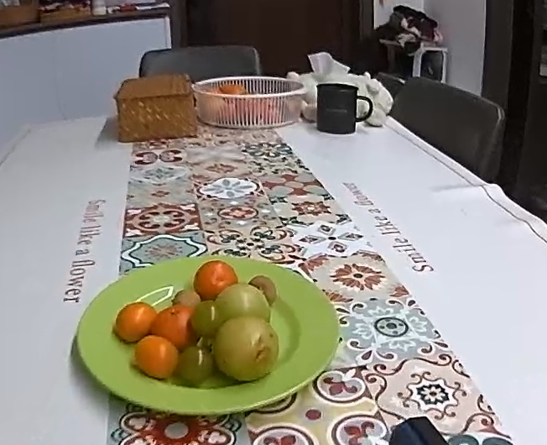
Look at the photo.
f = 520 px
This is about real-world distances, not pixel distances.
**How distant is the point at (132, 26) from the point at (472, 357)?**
Roughly 185.0 cm

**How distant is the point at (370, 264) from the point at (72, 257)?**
Roughly 33.8 cm

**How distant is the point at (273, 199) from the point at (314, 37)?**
Roughly 201.6 cm

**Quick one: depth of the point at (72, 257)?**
Roughly 56.1 cm

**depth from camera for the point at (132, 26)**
Roughly 187.8 cm

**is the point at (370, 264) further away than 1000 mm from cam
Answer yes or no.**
No

